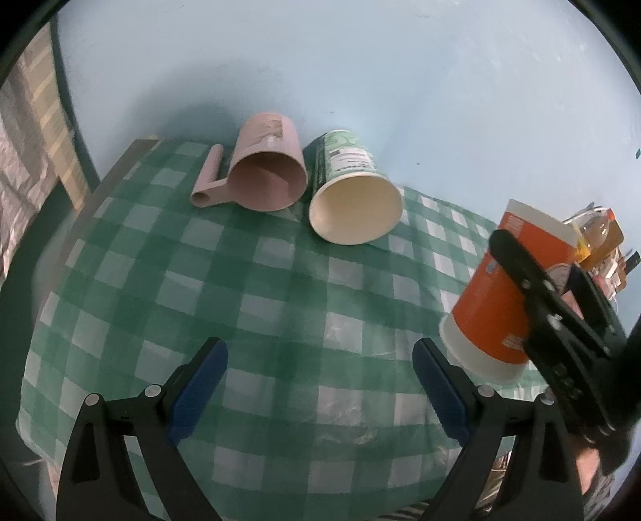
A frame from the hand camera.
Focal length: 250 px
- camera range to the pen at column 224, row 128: Not visible
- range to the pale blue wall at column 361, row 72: 205 millimetres
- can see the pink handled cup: Y
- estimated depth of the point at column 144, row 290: 163 millimetres
